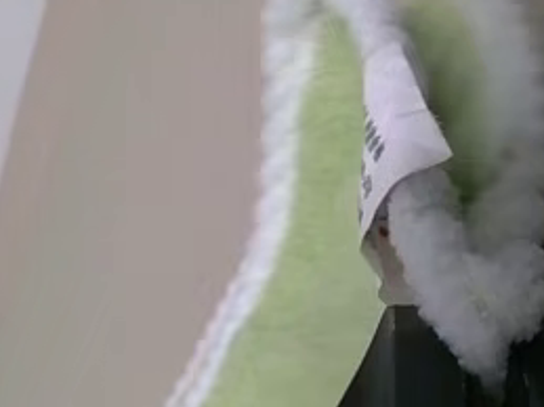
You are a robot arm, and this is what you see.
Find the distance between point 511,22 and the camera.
It's roughly 12.3 centimeters from the lens.
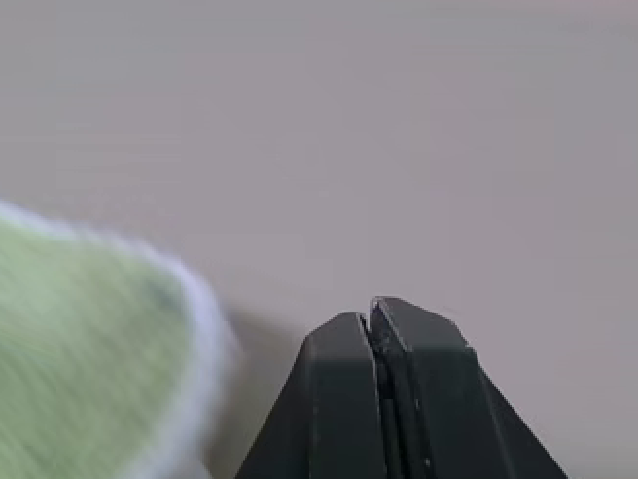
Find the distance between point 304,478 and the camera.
It's roughly 6.5 centimeters from the lens.
